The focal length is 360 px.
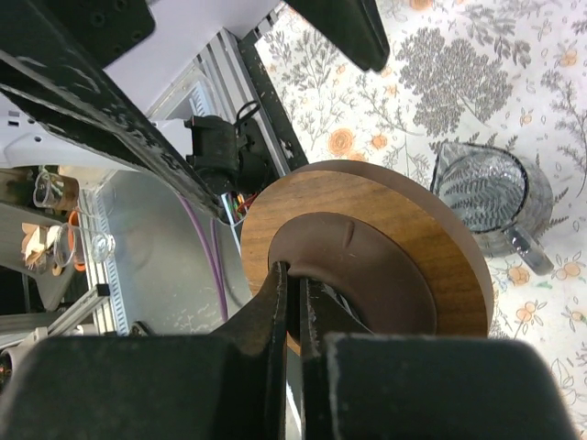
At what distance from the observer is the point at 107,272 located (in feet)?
2.60

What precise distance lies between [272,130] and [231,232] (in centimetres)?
17.7

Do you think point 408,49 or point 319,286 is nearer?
point 319,286

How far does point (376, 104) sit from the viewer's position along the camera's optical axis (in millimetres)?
468

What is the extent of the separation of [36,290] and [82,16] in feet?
8.89

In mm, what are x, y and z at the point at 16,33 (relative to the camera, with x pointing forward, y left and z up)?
(85, 67, 46)

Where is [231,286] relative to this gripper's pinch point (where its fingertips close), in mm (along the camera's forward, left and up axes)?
(425, 103, -80)

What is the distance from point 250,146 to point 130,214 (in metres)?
0.35

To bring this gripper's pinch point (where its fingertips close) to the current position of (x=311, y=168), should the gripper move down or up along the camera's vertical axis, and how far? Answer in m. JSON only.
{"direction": "up", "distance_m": 0.038}

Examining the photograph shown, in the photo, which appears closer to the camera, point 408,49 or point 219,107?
point 408,49

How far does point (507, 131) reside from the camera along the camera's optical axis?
377 mm

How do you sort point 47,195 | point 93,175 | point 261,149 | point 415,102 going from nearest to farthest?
1. point 415,102
2. point 261,149
3. point 47,195
4. point 93,175

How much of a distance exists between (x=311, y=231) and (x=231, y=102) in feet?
1.83

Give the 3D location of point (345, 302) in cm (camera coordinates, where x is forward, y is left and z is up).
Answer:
(11.6, -1.5, -2.5)

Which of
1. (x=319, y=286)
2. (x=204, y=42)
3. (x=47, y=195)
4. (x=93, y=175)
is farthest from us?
(x=93, y=175)

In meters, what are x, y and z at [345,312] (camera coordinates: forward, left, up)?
(0.090, -0.012, -0.022)

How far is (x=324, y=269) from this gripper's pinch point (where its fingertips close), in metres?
0.03

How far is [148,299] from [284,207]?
64.9 centimetres

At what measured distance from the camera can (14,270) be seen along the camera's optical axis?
2.20 meters

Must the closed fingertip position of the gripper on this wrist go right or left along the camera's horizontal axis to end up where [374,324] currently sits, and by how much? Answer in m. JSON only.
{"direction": "right", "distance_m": 0.026}

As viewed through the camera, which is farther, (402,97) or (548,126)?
(402,97)

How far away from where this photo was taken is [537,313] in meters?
0.34

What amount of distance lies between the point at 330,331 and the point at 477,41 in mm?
448

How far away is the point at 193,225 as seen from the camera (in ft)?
2.11

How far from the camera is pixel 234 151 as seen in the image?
464mm

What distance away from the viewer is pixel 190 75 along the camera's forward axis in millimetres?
703

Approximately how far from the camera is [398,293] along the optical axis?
114 millimetres
